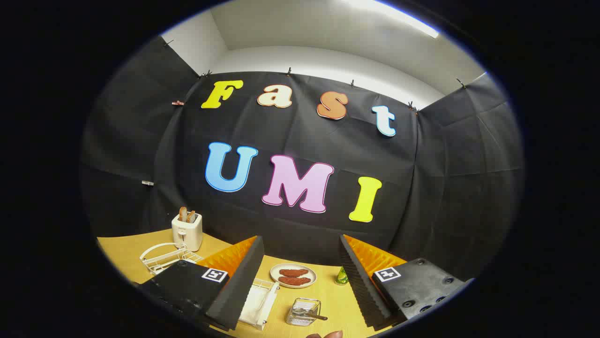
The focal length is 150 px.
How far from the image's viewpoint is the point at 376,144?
0.859 m

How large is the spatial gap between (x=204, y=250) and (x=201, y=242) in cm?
8.6

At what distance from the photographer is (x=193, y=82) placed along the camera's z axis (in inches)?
33.55

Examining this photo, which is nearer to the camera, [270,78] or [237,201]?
[237,201]

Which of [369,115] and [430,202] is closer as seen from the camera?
[430,202]

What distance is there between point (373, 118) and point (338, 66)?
63.4cm

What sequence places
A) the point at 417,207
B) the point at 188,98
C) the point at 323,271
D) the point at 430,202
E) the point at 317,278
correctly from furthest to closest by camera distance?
the point at 188,98, the point at 417,207, the point at 430,202, the point at 323,271, the point at 317,278

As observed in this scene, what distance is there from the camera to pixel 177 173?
2.628 feet

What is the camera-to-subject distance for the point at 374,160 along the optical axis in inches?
33.39

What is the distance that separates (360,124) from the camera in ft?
2.838

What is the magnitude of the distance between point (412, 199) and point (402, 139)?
470mm

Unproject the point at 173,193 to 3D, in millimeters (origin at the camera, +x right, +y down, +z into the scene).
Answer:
(-928, 146, 792)

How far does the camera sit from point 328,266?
2.120 feet

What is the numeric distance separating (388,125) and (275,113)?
0.744 meters

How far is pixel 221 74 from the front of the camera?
0.880 meters

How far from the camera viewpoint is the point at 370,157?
2.782 ft

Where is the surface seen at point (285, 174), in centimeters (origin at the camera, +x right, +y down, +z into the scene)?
(-9.9, -0.5, 81.9)

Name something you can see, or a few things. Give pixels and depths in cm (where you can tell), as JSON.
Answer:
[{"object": "plate", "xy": [293, 276], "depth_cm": 50.2}, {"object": "white dish rack", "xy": [260, 305]}, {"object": "white toaster", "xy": [186, 231], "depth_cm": 45.1}, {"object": "white wire rack", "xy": [161, 258]}, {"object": "small wire basket", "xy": [303, 311]}]
